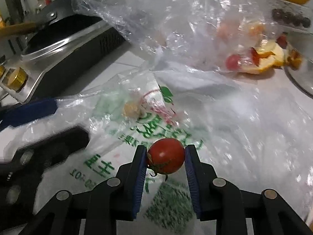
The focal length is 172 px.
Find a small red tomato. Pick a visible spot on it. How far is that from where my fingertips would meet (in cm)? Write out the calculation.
Where the fingertips would meet: at (166, 151), depth ~ 12.9 cm
Small red tomato: at (166, 155), depth ~ 10.8 cm
Forward = object depth - fingertip depth = 10.8 - 12.9 = -2.1 cm
Right of the fingertips ~ 0.0 cm
Down from the fingertips ~ -0.3 cm
Distance = sqrt(forward**2 + right**2 + down**2) = sqrt((-2.1)**2 + 0.0**2 + (-0.3)**2) = 2.1 cm
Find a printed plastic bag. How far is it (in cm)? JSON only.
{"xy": [140, 139], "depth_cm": 19.9}
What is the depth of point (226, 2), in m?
0.218
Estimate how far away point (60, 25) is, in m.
0.328
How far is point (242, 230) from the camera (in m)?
0.046
